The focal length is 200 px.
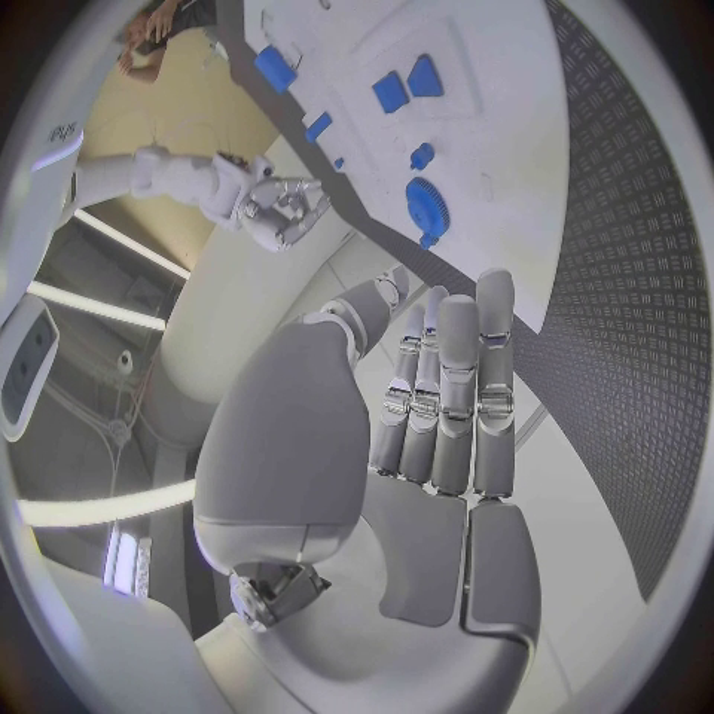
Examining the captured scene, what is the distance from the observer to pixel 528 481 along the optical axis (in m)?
0.642

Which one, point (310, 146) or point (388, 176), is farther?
point (310, 146)

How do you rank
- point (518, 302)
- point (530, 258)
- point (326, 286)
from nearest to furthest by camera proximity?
1. point (530, 258)
2. point (518, 302)
3. point (326, 286)

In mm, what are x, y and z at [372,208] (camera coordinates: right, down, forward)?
(24, -228, 344)

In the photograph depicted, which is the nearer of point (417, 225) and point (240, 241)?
point (417, 225)

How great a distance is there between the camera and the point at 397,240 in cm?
37.2

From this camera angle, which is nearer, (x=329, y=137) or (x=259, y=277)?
(x=329, y=137)

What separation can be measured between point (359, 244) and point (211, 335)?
1314 millimetres

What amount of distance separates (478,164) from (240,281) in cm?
137.7

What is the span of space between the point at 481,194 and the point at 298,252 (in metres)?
1.326

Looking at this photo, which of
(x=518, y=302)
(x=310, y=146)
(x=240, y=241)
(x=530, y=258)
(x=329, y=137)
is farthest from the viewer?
(x=240, y=241)

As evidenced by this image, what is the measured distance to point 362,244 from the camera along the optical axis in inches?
63.97

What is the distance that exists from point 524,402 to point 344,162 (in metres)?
0.980

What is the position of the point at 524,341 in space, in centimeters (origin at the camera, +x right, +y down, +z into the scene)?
(20.2, -1.8, 20.1)

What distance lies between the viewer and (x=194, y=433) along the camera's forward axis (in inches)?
60.06

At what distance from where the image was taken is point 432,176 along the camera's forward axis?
0.153 meters

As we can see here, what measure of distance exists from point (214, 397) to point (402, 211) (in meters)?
1.859

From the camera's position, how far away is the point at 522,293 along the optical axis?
0.150 m

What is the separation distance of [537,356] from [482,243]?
0.432 feet

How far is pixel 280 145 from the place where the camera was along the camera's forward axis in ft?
3.100

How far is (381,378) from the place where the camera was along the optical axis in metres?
1.152

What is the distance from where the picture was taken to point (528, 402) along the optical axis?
0.715 m

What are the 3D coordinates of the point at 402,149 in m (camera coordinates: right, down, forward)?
(0.041, -0.165, 0.156)
